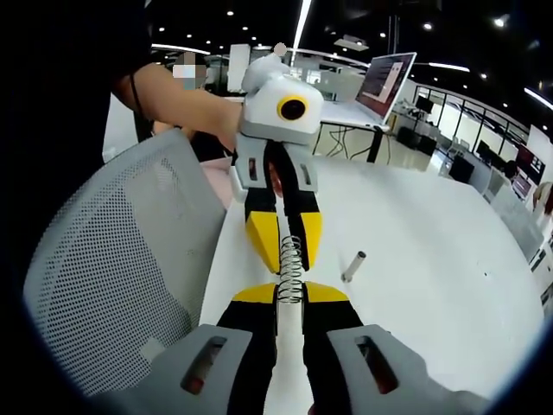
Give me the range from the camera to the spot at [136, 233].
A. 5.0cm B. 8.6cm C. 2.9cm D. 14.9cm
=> D
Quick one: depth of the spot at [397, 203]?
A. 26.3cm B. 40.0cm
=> B
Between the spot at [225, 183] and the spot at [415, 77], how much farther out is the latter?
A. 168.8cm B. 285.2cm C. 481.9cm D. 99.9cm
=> B
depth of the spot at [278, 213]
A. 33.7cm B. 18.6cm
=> A
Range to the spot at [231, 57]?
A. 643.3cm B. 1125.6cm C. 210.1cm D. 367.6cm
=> D
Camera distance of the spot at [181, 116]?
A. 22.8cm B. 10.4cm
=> A
